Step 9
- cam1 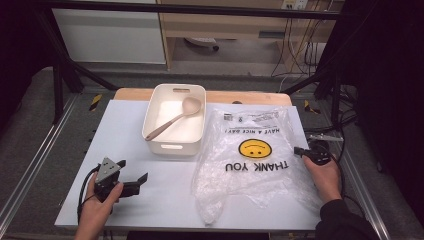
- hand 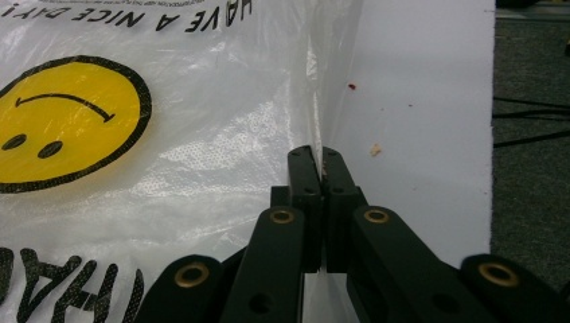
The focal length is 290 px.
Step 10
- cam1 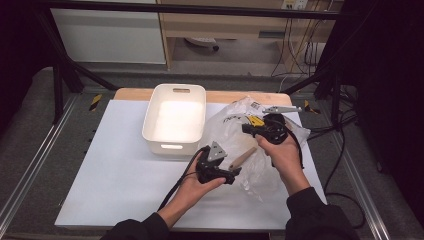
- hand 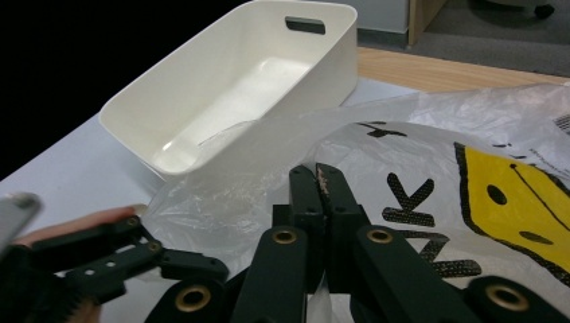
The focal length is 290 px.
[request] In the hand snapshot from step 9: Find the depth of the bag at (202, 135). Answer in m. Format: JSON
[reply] {"value_m": 0.163}
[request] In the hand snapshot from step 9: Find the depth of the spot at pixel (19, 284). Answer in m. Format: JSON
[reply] {"value_m": 0.132}
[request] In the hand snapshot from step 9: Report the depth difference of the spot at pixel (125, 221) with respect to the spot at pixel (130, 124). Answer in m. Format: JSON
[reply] {"value_m": -0.031}
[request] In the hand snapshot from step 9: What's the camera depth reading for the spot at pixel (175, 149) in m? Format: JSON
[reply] {"value_m": 0.161}
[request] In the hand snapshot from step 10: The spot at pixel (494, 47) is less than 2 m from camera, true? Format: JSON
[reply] {"value": true}
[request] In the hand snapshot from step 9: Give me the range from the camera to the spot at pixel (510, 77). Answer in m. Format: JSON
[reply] {"value_m": 1.016}
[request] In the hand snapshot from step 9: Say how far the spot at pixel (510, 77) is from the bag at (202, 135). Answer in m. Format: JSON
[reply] {"value_m": 1.228}
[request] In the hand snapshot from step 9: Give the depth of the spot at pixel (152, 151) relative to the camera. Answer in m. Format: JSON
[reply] {"value_m": 0.162}
